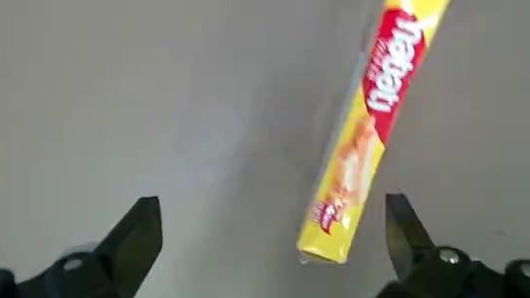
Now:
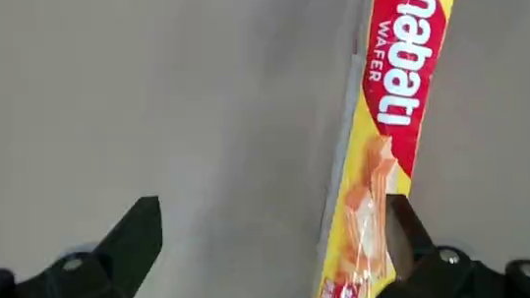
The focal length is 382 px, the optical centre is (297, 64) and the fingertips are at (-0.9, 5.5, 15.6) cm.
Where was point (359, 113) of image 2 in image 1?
[356, 98]
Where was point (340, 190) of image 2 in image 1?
[335, 146]
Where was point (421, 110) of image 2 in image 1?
[399, 103]
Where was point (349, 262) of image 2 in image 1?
[335, 191]
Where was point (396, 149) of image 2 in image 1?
[378, 126]
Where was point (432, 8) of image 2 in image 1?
[417, 37]
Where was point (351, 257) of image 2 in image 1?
[336, 188]
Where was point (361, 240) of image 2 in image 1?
[345, 179]
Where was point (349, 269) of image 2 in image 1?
[334, 196]
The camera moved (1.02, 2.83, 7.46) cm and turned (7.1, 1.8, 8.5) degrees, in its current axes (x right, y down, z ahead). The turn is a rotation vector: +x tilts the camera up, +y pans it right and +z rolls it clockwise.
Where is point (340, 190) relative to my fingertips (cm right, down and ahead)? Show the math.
Match in image 1: (335, 146)
Lens distortion: small
Corrected for the turn = (335, 146) rotated by (-7.1, -1.8, -8.5) degrees = (340, 191)
Parallax in y = 191 − 190 = 1 px, too small to triangulate
Estimated depth ≈ 16.0 cm
Right of the camera = (x − centre x) × depth / focal length = (340 − 297) × 16.0 / 382 = 1.8 cm
Down from the camera = (y − centre y) × depth / focal length = (190 − 64) × 16.0 / 382 = 5.3 cm
From the fingertips = (right, down, depth) − fingertips = (1.8, 5.3, 16.0) − (-0.9, 5.5, 15.6) = (2.7, -0.2, 0.4) cm
Between the fingers? maybe
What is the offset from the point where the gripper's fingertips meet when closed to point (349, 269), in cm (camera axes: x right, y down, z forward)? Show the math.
Match in image 1: (334, 196)
Lens distortion: small, but the parallax is too slight for a reliable depth
Estimated depth ≈ 15.7 cm
Right of the camera = (x − centre x) × depth / focal length = (349 − 297) × 15.7 / 382 = 2.1 cm
Down from the camera = (y − centre y) × depth / focal length = (269 − 64) × 15.7 / 382 = 8.4 cm
From the fingertips = (right, down, depth) − fingertips = (2.1, 8.4, 15.7) − (-0.9, 5.5, 15.6) = (3.0, 2.9, 0.1) cm
Between the fingers? no
